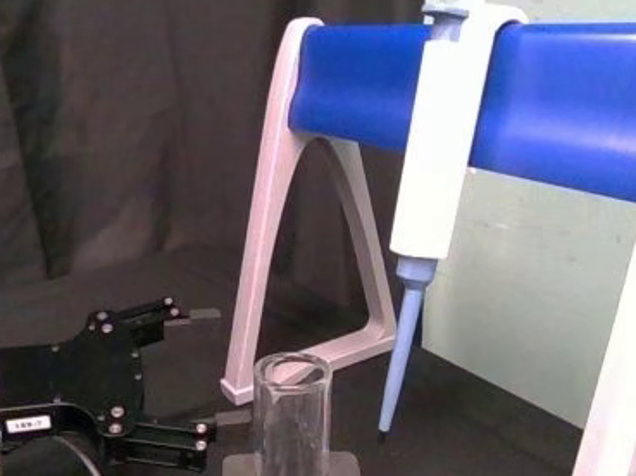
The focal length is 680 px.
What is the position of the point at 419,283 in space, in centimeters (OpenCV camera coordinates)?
(5.1, 2.3, 35.0)

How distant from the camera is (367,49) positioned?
0.411m

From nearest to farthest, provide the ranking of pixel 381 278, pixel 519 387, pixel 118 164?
1. pixel 381 278
2. pixel 118 164
3. pixel 519 387

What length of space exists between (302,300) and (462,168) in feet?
1.219

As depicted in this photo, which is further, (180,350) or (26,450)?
(180,350)

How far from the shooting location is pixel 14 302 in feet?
2.270

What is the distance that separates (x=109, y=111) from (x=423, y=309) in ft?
1.738

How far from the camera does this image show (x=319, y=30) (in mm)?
451

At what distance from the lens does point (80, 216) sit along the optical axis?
756 millimetres

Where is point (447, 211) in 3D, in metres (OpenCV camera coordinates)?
(0.062, -0.013, 0.338)

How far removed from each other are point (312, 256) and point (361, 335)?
338mm

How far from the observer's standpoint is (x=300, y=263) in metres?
0.931

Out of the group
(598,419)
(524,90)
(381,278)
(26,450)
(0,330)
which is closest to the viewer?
(598,419)

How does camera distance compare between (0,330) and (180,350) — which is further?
(0,330)

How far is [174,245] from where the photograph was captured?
2.737ft

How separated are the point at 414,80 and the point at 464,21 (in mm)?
63

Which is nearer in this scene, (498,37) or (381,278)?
(498,37)

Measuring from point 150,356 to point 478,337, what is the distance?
0.512 m

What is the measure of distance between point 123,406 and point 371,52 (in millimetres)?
245

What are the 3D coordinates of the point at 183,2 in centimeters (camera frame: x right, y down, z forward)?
(-14.9, -26.0, 74.5)

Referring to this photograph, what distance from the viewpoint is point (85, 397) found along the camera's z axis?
12.83 inches

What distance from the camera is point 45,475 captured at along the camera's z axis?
43.0cm

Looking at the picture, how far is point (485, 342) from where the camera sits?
3.077 ft
